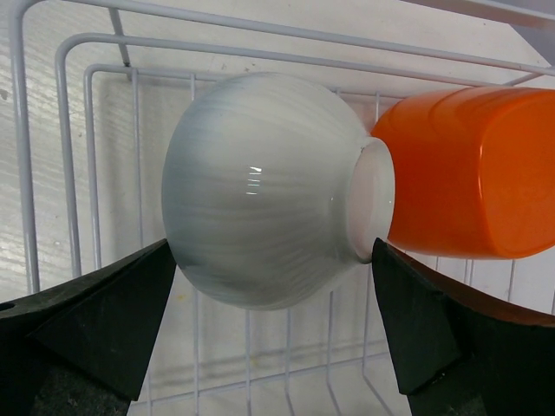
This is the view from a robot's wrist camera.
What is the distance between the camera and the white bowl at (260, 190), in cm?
Its depth is about 12.5 cm.
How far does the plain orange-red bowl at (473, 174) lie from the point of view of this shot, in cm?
I'd say 16.3 cm.
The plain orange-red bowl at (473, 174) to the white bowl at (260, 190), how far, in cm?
Looks like 10.7 cm.
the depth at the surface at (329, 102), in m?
I'd estimate 0.146 m.
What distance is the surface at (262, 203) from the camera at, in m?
The surface at (262, 203) sits about 0.126 m away.
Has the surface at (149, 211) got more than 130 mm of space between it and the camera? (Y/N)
Y
